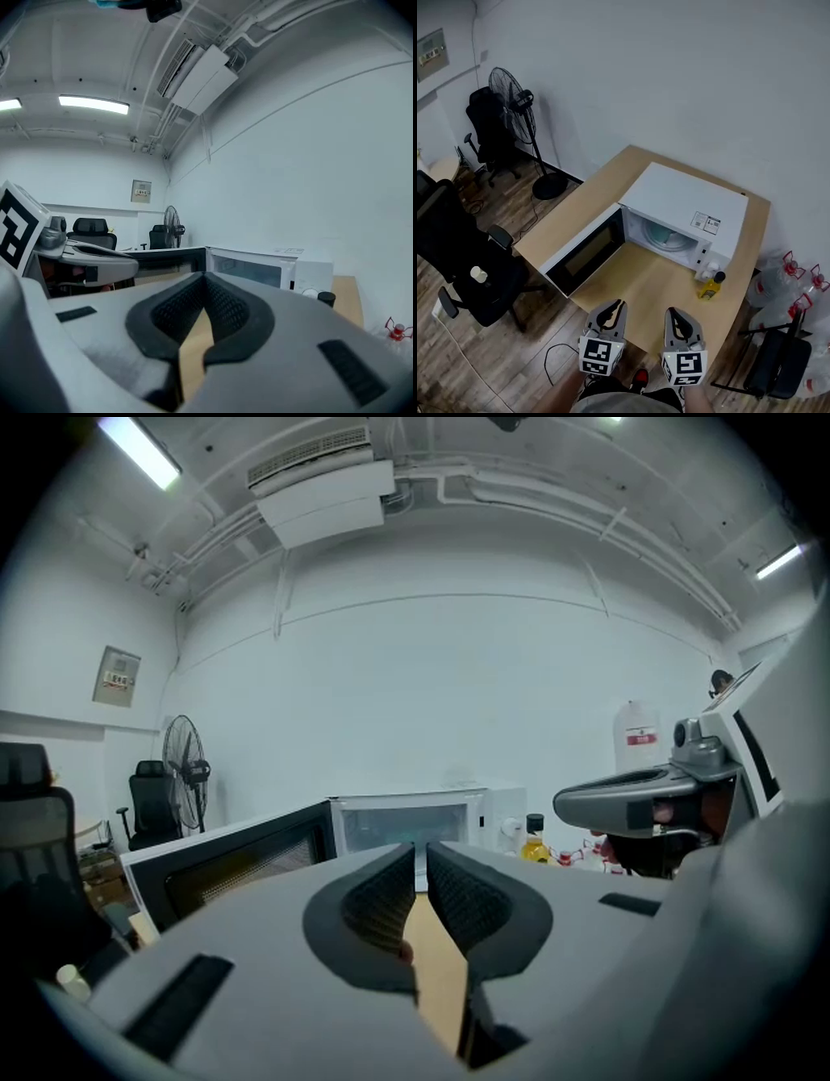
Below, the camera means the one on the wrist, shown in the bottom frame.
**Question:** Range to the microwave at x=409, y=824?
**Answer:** approx. 66.1 cm

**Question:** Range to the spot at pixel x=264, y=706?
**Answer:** approx. 113.9 cm

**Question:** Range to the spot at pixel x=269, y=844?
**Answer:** approx. 22.4 cm

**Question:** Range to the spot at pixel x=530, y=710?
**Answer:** approx. 104.0 cm

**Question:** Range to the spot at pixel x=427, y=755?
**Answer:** approx. 106.3 cm

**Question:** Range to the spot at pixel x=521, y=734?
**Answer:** approx. 103.6 cm

